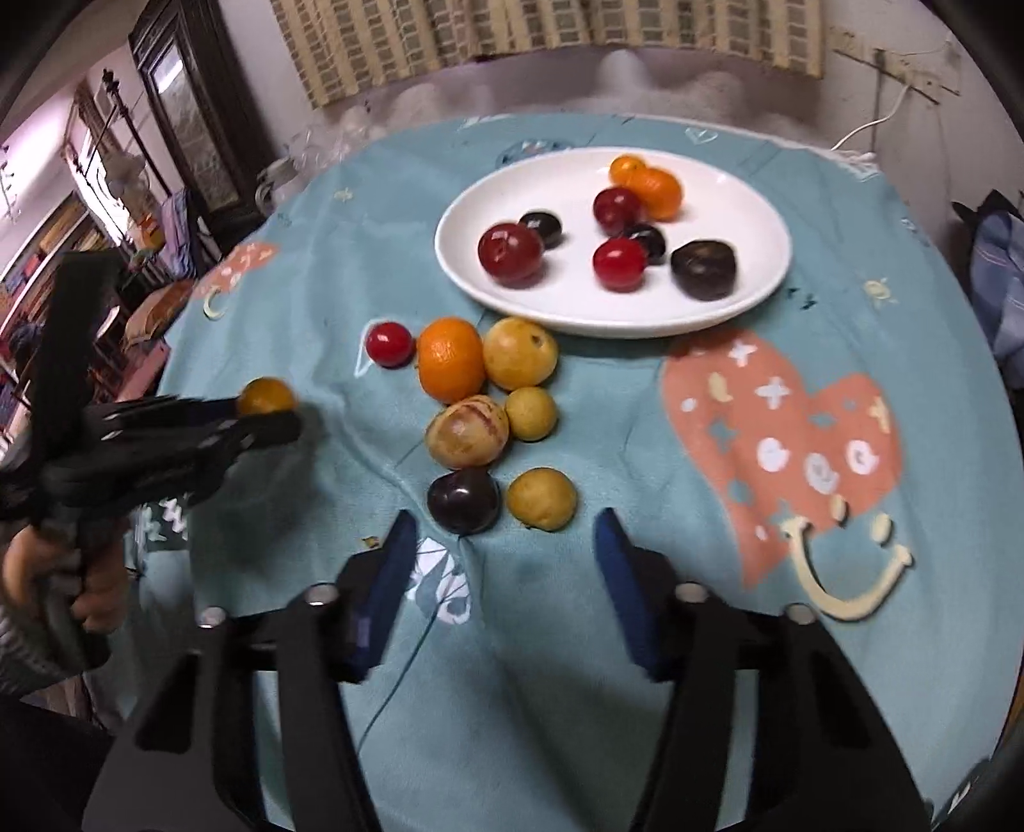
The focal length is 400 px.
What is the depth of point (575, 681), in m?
0.130
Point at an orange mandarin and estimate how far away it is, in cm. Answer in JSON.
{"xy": [450, 359], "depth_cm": 19.0}
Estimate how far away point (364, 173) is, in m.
0.476
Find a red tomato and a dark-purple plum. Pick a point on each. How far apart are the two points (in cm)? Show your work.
Red tomato: pixel (389, 344), depth ≈ 23.2 cm
Dark-purple plum: pixel (463, 500), depth ≈ 16.3 cm
Offset across the image ≈ 9.6 cm
Depth offset = 23.2 - 16.3 = 6.9 cm
Total distance = √(offset across the image² + depth offset²) = √(9.6² + 6.9²) = 11.8 cm
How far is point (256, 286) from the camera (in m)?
0.359
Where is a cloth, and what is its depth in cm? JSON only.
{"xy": [576, 640], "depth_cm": 13.9}
